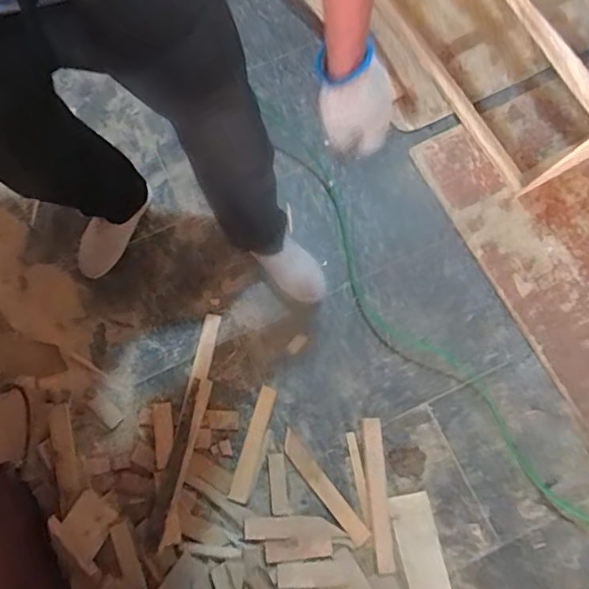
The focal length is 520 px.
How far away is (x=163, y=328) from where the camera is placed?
3.697 feet

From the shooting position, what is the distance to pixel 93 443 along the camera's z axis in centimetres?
108.1

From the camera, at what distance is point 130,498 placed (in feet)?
3.43

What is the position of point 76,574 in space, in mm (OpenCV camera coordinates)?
(-418, 528, 1002)

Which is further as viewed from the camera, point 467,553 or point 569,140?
point 569,140

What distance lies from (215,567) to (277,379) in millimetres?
371

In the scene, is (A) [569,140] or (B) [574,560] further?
(A) [569,140]

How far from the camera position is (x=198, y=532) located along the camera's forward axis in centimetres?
103.1

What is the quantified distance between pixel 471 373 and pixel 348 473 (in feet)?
1.10

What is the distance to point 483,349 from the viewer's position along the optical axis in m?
1.18

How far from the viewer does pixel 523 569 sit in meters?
1.11

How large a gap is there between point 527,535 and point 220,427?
0.64 meters

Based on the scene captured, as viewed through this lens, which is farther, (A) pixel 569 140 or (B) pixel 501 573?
(A) pixel 569 140

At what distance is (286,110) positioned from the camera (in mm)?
1252

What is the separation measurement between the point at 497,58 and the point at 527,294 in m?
0.58

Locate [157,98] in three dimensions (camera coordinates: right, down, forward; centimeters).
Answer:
(-18.3, -26.1, 66.0)

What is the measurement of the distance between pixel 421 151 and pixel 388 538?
2.769ft

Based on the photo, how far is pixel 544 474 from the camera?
3.741ft

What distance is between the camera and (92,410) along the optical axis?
1.10 m

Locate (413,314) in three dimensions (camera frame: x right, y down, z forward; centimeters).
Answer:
(25.6, 4.0, 118.9)

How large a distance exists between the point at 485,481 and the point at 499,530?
0.09m
